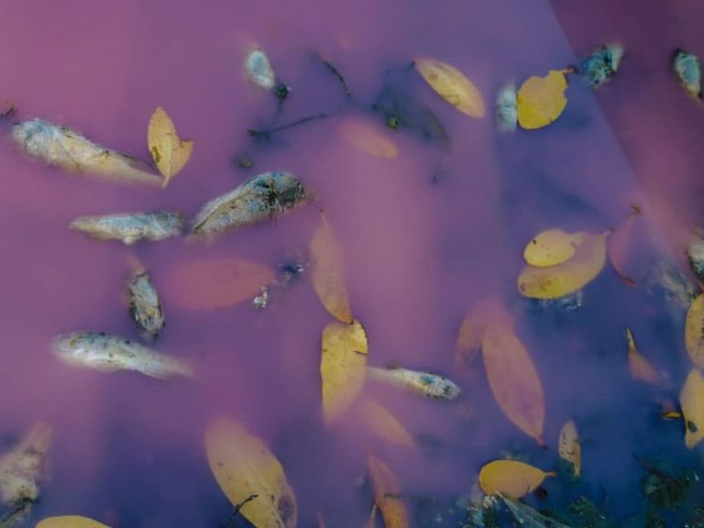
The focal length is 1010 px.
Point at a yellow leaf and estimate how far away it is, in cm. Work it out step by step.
Pixel: (514, 380)
Endpoints: (491, 327), (541, 444)
Apparent size = √((541 − 491)² + (444 − 327)²) = 127 px
Actual size ≈ 9.8 cm
Distance from the camera = focal length × actual size ÷ apparent size = 1010 × 9.8 ÷ 127 = 77.9 cm
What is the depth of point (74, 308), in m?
0.75
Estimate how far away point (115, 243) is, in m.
0.77
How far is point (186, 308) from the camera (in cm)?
76.3
